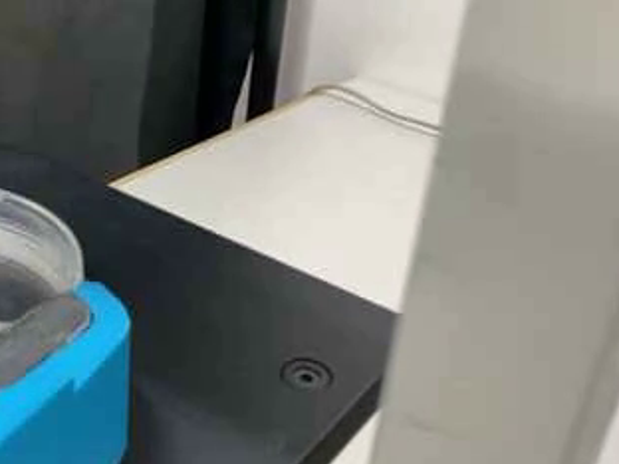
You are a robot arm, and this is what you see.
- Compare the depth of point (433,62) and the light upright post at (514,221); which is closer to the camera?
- The light upright post at (514,221)
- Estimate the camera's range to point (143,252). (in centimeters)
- 24.5 cm
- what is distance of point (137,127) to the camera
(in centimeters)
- 95.7 cm
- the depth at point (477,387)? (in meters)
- 0.104 m
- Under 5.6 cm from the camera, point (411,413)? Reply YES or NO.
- NO
